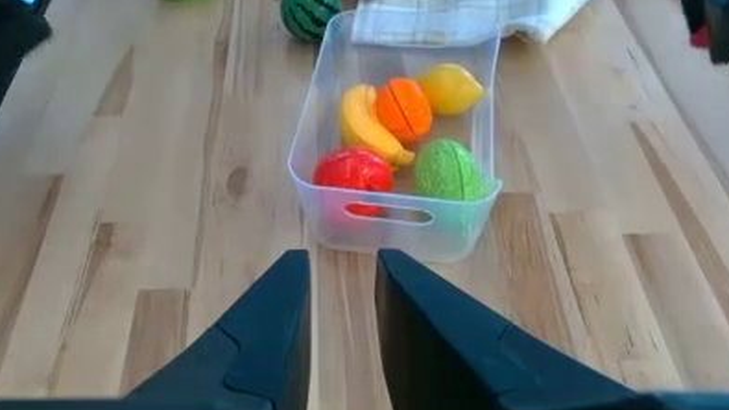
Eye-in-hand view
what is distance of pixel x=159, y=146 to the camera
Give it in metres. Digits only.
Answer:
0.510
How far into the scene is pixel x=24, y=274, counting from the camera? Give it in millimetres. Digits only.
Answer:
431
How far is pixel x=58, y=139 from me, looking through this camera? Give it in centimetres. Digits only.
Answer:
51.8
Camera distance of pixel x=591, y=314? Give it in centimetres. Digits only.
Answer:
41.5
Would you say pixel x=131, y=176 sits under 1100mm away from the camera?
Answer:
yes
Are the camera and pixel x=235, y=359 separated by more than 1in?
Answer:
yes
